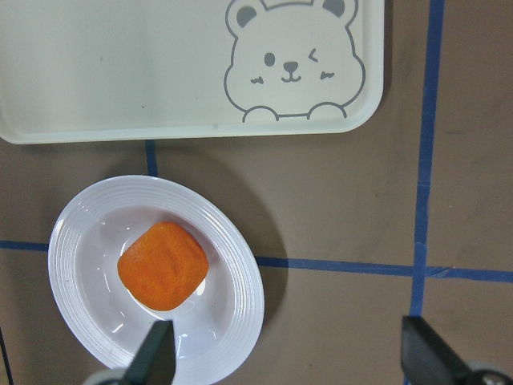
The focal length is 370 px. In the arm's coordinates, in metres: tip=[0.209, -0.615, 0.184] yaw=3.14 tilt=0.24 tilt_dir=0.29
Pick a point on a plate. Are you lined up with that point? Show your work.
Plate: pixel (218, 321)
Spot straight below the gripper: (317, 221)
Error right in the picture ≈ -0.096 m
Error up in the picture ≈ -0.101 m
Picture right, in the arm's axes = (cos(yaw), sin(yaw)) = (cos(3.14), sin(3.14)) = (-1.000, 0.002)
Picture up, in the arm's axes = (-sin(yaw), cos(yaw)) = (-0.002, -1.000)
Move = error right × picture right + error up × picture up = -0.096 × (-1.000, 0.002) + (-0.101) × (-0.002, -1.000) = (0.096, 0.101) m
Target = tip + move = (0.209, -0.615) + (0.096, 0.101) = (0.305, -0.514) m
Distance to move = √(0.096² + 0.101²) = 0.139 m
Lined up (within 0.02 m)? 0.139 ≥ 0.02, so no
